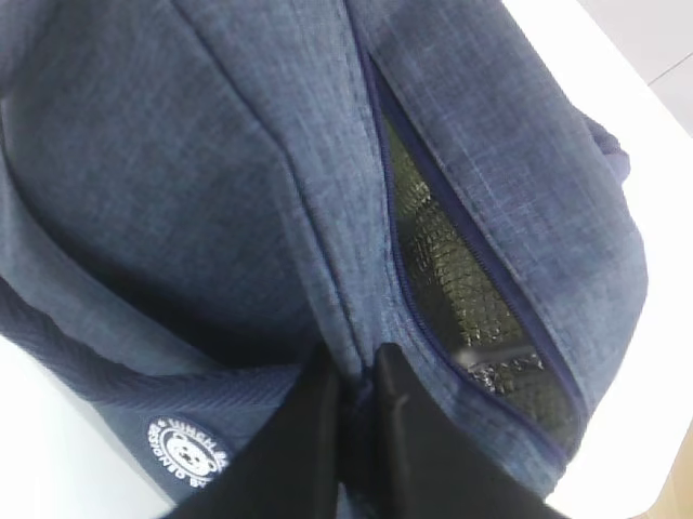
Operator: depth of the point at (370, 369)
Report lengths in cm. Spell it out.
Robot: Ten centimetres.
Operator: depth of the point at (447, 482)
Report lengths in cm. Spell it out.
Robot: Seven centimetres.
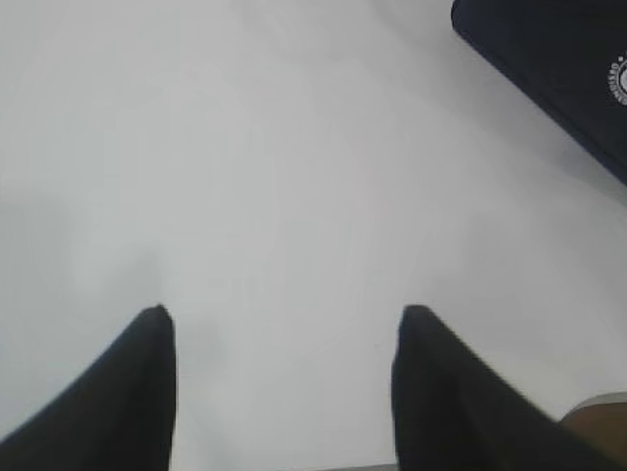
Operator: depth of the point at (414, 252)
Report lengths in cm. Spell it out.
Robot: Forty-one centimetres.
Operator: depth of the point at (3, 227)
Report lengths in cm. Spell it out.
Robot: Thirty-nine centimetres.
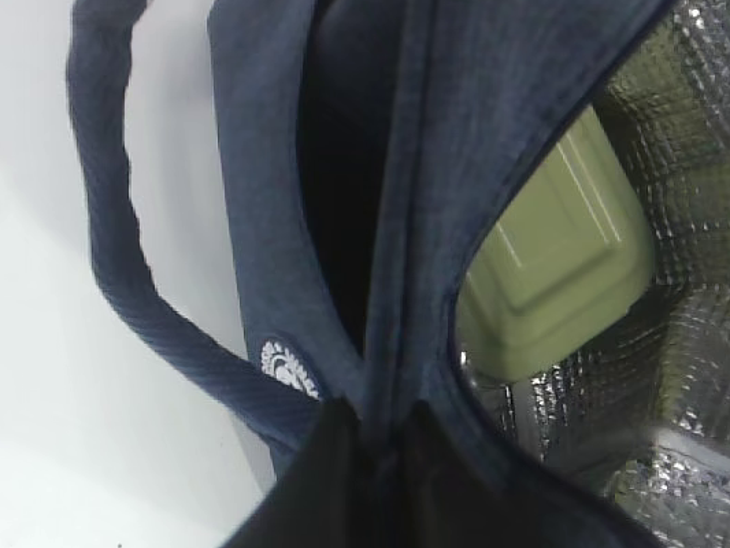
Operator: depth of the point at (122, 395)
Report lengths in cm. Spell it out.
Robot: Twenty-three centimetres.
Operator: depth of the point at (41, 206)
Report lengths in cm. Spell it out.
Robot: Twenty-two centimetres.
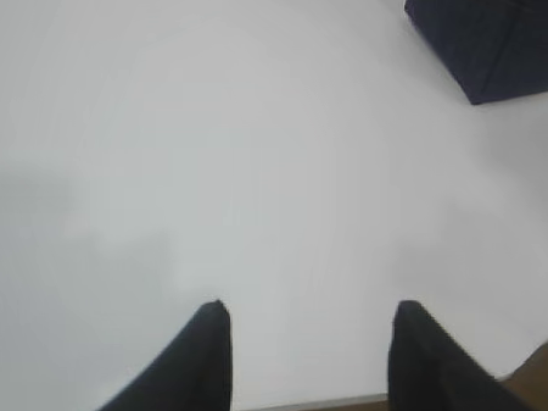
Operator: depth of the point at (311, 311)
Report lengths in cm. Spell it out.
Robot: Thirty-three centimetres.
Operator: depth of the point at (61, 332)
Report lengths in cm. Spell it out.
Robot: Thirty-two centimetres.
